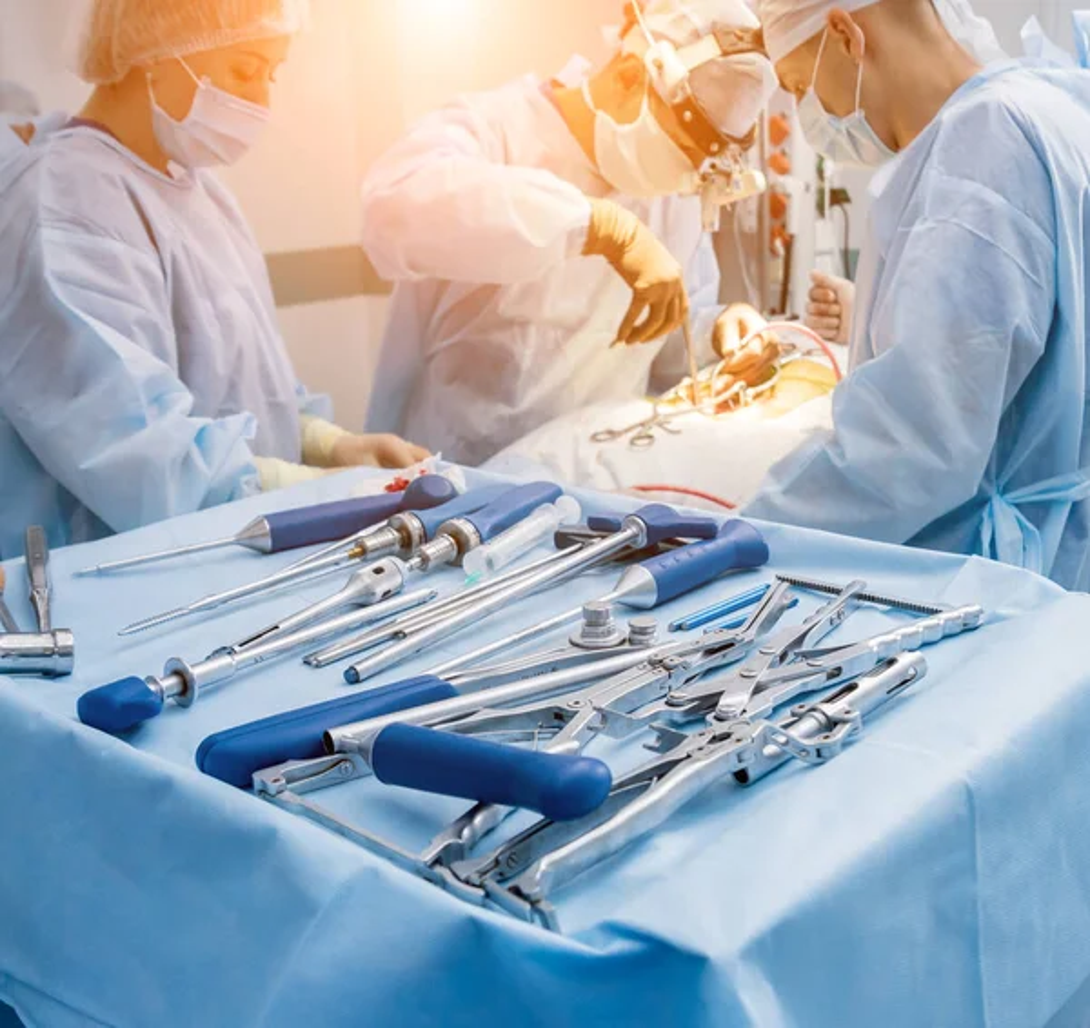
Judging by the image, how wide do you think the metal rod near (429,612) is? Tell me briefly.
Close to 0.8cm.
